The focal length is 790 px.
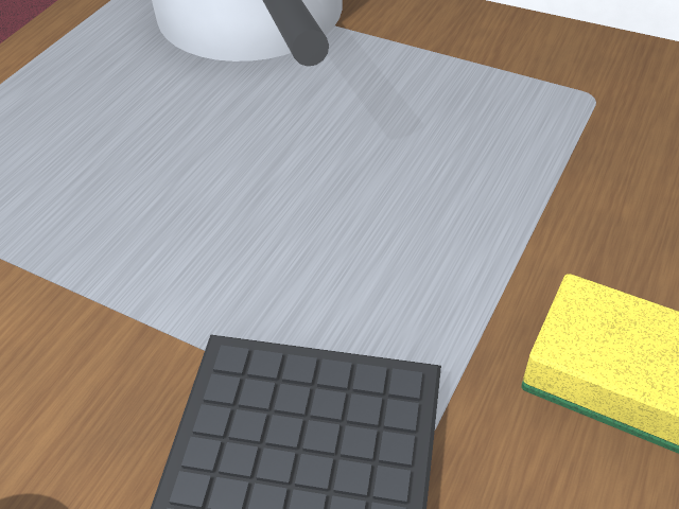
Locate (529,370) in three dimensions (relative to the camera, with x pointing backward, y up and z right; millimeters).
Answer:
(-415, -61, 100)

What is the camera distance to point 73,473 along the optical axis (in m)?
0.402

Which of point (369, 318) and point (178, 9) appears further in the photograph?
point (178, 9)

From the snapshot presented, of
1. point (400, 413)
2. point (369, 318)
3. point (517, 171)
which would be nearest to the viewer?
point (400, 413)

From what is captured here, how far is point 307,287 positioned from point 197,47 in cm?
26.8

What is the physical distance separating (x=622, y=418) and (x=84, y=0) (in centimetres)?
58.2

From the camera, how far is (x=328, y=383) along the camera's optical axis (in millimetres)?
416

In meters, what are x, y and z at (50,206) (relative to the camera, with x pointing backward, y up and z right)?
(-0.534, 0.033, -0.198)

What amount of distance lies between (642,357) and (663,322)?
0.028 m

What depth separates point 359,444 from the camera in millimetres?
391

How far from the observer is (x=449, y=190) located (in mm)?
537

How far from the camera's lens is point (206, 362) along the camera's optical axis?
16.91 inches

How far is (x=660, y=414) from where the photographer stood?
38.9cm

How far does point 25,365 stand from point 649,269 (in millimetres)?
376

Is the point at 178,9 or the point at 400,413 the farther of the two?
the point at 178,9

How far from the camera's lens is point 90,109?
1.987ft

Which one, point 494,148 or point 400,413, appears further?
point 494,148

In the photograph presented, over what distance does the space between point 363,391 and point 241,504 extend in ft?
0.281

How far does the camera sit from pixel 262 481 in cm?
38.2

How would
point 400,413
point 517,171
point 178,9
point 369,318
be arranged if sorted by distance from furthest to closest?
point 178,9 > point 517,171 > point 369,318 > point 400,413

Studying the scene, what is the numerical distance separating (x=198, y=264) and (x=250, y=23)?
0.225 m

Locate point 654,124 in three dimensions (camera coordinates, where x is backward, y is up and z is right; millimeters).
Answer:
(-580, 95, 229)

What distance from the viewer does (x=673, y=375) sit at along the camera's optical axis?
39.8 centimetres
